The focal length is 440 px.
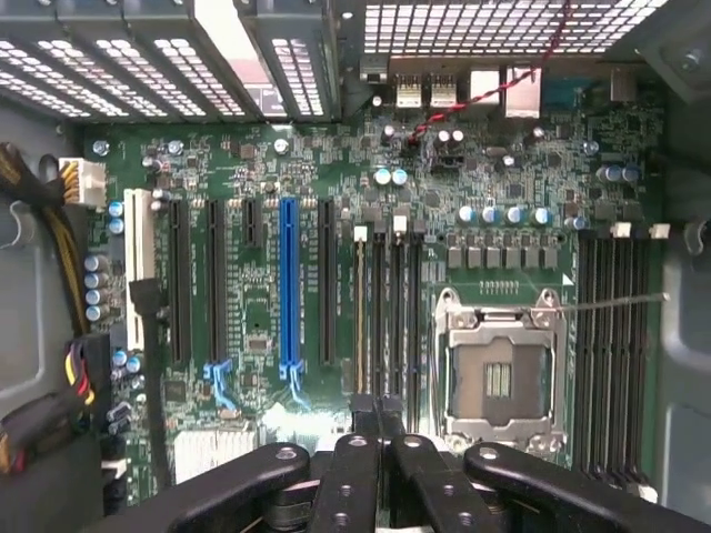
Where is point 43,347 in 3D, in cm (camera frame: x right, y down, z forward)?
(-15.9, 3.9, 22.2)

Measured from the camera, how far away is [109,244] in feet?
0.78

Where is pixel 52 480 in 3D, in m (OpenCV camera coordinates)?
(-0.134, 0.092, 0.192)

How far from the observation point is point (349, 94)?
0.23m

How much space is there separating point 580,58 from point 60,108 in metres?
0.25

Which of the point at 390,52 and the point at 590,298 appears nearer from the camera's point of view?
the point at 390,52

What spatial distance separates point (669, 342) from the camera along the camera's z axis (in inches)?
9.50

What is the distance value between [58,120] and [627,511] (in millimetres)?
284

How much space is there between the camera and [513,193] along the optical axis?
0.24 m

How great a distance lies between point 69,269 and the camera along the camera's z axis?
23.2 cm

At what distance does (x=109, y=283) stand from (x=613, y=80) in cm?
28.7

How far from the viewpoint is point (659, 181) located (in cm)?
24.1

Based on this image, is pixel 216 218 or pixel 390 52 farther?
pixel 216 218

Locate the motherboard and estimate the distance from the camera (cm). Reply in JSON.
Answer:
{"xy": [256, 167], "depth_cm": 24.2}

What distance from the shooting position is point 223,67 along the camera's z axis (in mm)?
171

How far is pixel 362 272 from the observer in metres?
0.24

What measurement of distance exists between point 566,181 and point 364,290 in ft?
0.42
